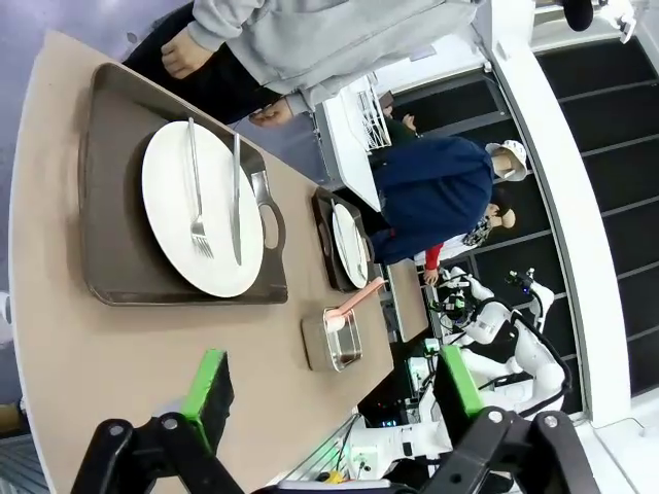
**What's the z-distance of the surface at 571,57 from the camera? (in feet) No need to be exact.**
About 11 ft

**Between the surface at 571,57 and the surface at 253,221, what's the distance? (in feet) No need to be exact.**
About 15 ft

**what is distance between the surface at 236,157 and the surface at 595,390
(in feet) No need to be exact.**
About 15 ft

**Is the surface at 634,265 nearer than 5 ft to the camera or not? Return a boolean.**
False

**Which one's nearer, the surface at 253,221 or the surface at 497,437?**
The surface at 497,437

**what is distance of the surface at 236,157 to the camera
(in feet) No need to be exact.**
About 2 ft

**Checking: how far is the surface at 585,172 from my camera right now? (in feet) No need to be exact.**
About 11 ft

